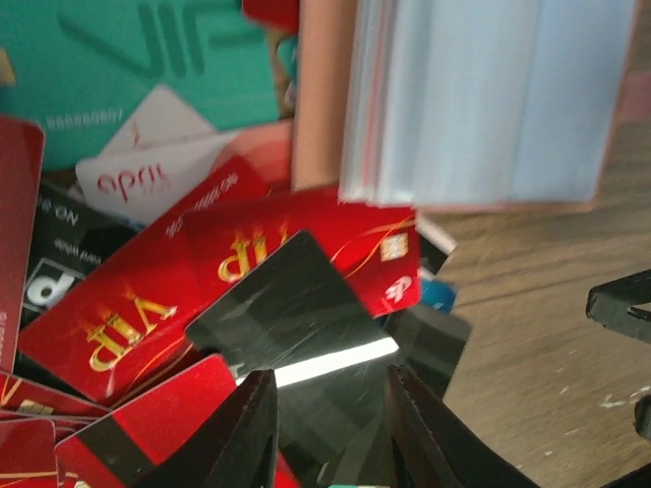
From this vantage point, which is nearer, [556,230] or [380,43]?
[380,43]

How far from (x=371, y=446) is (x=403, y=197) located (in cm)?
11.3

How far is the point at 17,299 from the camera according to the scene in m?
0.109

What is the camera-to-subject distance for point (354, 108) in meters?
0.123

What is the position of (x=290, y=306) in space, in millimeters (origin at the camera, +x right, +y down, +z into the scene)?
(-14, 21, 142)

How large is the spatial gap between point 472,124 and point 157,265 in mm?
115

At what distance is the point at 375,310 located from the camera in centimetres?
15.8

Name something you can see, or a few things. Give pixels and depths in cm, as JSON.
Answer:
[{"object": "black card", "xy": [295, 325], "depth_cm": 14.5}]

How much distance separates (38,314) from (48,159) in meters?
0.045

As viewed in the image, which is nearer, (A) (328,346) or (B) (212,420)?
(B) (212,420)

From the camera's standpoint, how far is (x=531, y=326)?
213mm

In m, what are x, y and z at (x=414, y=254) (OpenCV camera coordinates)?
(0.034, 0.003, 0.160)

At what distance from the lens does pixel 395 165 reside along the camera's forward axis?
0.130m

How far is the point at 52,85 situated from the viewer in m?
0.108

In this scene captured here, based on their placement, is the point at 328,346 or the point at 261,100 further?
the point at 328,346

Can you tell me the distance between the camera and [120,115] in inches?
4.55

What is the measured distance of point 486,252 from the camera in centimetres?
18.6

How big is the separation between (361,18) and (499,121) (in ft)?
0.208
